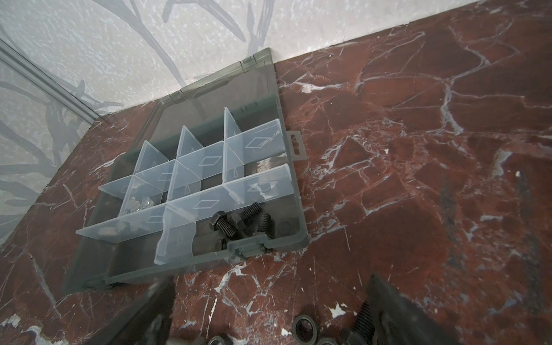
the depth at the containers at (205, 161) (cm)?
Maybe 27.3 centimetres.

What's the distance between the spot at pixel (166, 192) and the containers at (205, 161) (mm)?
Around 105 millimetres, point to point.

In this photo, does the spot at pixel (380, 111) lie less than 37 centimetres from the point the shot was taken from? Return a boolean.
True

